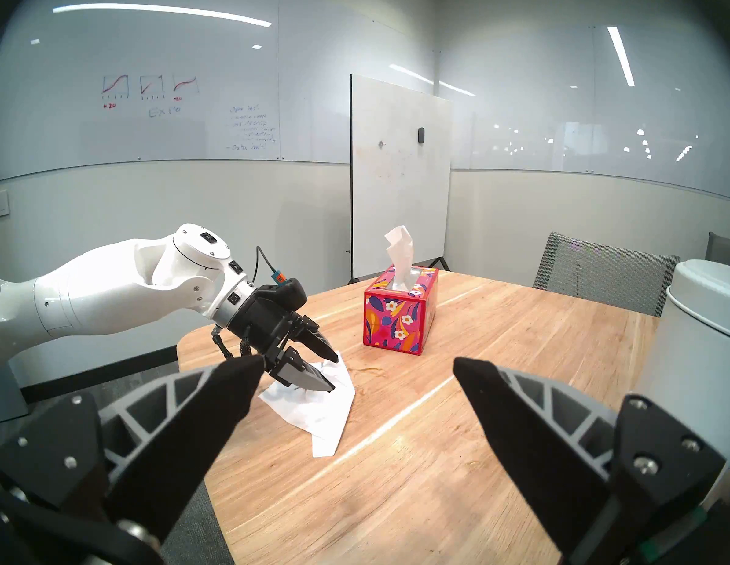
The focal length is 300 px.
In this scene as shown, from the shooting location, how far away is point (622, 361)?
1.773ft

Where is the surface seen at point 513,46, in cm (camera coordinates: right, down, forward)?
(129.8, -203.9, 221.6)

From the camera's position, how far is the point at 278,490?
0.307 metres

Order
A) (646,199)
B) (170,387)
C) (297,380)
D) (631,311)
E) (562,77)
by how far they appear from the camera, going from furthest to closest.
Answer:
(562,77), (646,199), (631,311), (297,380), (170,387)

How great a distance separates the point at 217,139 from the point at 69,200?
863mm

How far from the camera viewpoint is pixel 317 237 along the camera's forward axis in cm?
228.3

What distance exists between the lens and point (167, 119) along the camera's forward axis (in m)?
1.416

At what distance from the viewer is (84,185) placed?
1.230m

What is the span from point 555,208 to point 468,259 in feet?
3.086

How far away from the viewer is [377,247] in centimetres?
238.6

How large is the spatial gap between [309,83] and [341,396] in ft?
7.076

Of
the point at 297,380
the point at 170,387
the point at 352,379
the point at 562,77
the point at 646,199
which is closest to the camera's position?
the point at 170,387

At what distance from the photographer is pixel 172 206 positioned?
1.560 metres

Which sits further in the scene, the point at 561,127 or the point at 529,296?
the point at 561,127

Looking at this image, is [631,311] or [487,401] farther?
[631,311]

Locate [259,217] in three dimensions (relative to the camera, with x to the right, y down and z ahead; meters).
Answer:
(-0.701, -0.435, 1.934)

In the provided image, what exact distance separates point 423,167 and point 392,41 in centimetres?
111.2

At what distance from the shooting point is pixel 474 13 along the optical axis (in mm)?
2353

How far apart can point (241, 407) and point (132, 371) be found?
2.151 meters

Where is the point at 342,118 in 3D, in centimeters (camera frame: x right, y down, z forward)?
(-17.0, -124.6, 217.3)

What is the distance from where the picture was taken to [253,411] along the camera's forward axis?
0.428 metres

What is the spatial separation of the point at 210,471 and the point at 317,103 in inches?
89.06

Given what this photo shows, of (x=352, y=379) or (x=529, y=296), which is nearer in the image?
(x=352, y=379)
